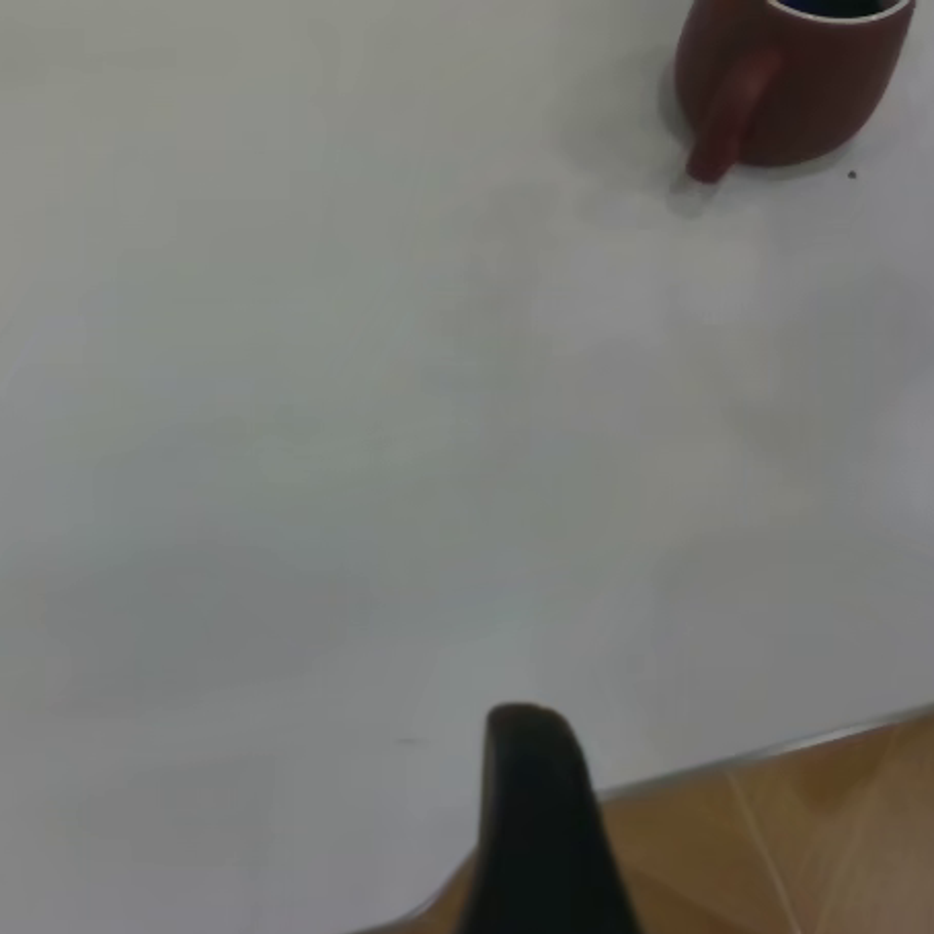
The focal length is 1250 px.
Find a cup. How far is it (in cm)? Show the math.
Position in the image: (789, 85)
Edges: (674, 92), (883, 92)
Size in the image = 883 - 674 = 209 px
True size ≈ 9.1 cm
Depth = focal length * true size / size in the image = 1250 * 9.1 / 209 = 54.4 cm
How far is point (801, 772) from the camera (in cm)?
153.9
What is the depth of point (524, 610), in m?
0.51
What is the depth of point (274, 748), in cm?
48.4
